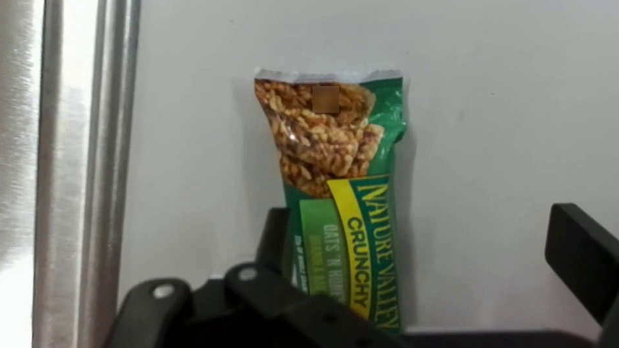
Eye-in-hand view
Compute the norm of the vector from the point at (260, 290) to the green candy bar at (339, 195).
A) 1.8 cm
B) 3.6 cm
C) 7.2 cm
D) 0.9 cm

C

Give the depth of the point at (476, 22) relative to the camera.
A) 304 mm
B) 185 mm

B

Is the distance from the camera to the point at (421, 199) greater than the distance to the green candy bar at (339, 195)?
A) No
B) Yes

B

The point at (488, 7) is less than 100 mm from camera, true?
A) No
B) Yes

A

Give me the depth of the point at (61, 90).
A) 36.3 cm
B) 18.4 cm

B

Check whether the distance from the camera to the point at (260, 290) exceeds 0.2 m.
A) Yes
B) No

B

